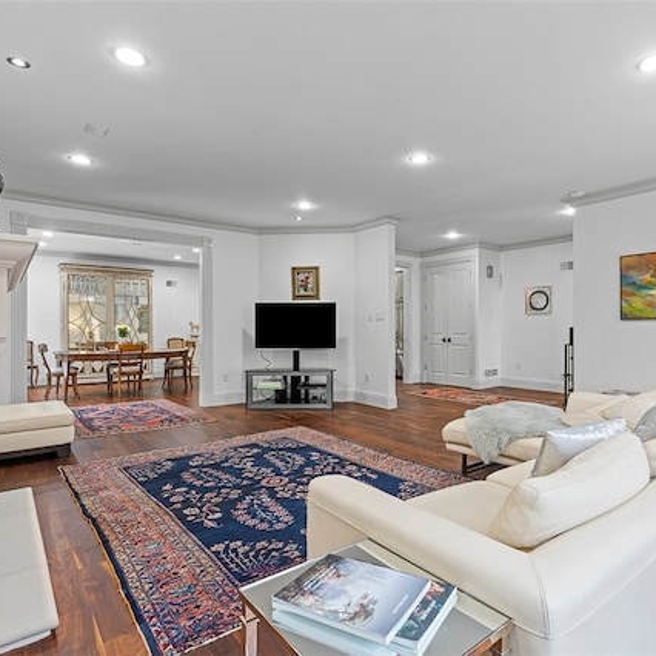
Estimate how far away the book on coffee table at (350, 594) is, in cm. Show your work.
Edges: (272, 607), (428, 580)
Real span ~ 32.5 cm
Span in pixels = sqrt((428 - 272)**2 + (607 - 580)**2) = 158 px
Focal length ~ 470 px
Depth = focal length * real span / span in pixels = 470 * 32.5 / 158 = 96.7 cm
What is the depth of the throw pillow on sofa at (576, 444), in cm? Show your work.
Edges: (530, 475), (624, 420)
Real span ~ 36.6 cm
Span in pixels = sqrt((624 - 530)**2 + (475 - 420)**2) = 109 px
Depth = focal length * real span / span in pixels = 470 * 36.6 / 109 = 157.8 cm
